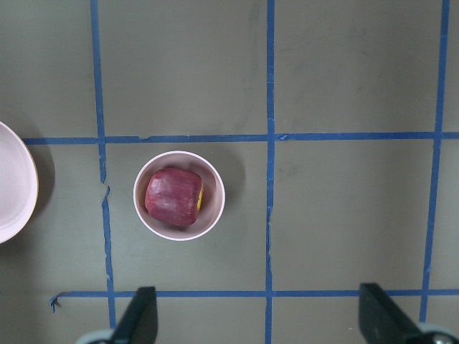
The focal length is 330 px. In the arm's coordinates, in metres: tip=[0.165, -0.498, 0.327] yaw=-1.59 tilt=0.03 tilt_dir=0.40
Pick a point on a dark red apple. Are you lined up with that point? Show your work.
Dark red apple: at (174, 190)
Where the gripper would land: (243, 194)
Error right in the image ≈ -0.089 m
Error up in the image ≈ 0.017 m
Image right, in the arm's axes = (cos(yaw), sin(yaw)) = (cos(-1.59), sin(-1.59)) = (-0.019, -1.000)
Image up, in the arm's axes = (-sin(yaw), cos(yaw)) = (1.000, -0.019)
Move = error right × image right + error up × image up = -0.089 × (-0.019, -1.000) + 0.017 × (1.000, -0.019) = (0.019, 0.089) m
New position = tip + move = (0.165, -0.498) + (0.019, 0.089) = (0.184, -0.409) m
Length of the move = √(0.019² + 0.089²) = 0.091 m
Lined up (within 0.02 m)? 0.091 ≥ 0.02, so no
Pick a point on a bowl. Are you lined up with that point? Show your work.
Bowl: at (181, 159)
Where the gripper would land: (243, 194)
Error right in the image ≈ -0.086 m
Error up in the image ≈ 0.055 m
Image right, in the arm's axes = (cos(yaw), sin(yaw)) = (cos(-1.59), sin(-1.59)) = (-0.019, -1.000)
Image up, in the arm's axes = (-sin(yaw), cos(yaw)) = (1.000, -0.019)
Move = error right × image right + error up × image up = -0.086 × (-0.019, -1.000) + 0.055 × (1.000, -0.019) = (0.057, 0.085) m
New position = tip + move = (0.165, -0.498) + (0.057, 0.085) = (0.222, -0.413) m
Length of the move = √(0.057² + 0.085²) = 0.102 m
Lined up (within 0.02 m)? 0.102 ≥ 0.02, so no
